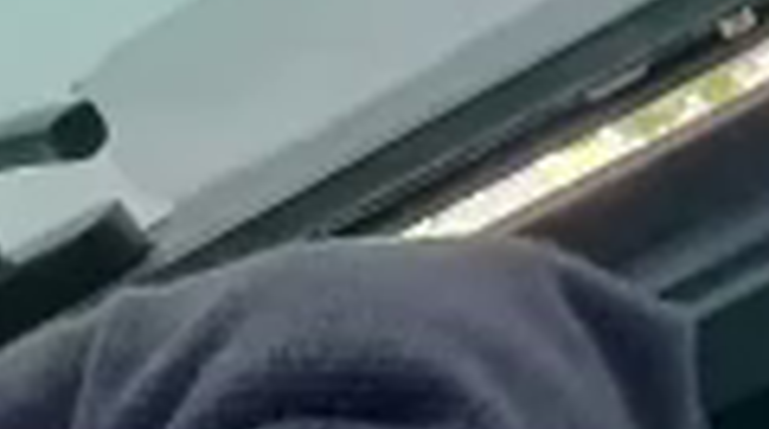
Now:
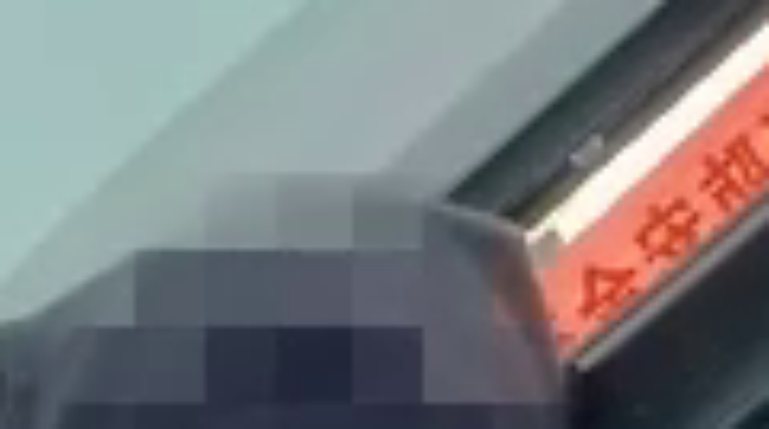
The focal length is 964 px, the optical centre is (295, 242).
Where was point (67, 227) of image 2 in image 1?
out of view
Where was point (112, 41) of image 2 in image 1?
out of view
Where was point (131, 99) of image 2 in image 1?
out of view
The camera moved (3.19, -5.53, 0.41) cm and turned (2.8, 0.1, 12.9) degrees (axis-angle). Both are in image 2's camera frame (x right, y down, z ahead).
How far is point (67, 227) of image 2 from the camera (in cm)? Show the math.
In image 1: out of view, so can't triangulate
Estimated depth ≈ 31.9 cm
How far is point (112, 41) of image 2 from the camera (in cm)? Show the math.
In image 1: out of view, so can't triangulate
Estimated depth ≈ 29.8 cm
